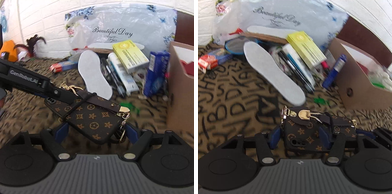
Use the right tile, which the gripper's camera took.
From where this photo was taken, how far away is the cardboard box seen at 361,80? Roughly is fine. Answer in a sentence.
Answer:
The camera is separated from the cardboard box seen at 361,80 by 10 in.
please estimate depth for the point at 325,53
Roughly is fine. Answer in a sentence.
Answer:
Along the camera's viewing axis, the point at 325,53 is 17 in out.
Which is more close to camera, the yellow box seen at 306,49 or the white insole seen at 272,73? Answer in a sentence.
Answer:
Of the yellow box seen at 306,49 and the white insole seen at 272,73, the shallower in depth is the white insole.
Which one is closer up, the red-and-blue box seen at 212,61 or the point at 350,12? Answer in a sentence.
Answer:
Comparing the red-and-blue box seen at 212,61 and the point at 350,12, the smaller distance from the camera belongs to the red-and-blue box seen at 212,61.
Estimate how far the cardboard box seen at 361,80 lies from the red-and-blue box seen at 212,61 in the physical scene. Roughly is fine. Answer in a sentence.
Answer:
Between the red-and-blue box seen at 212,61 and the cardboard box seen at 361,80, the distance is 15 in.
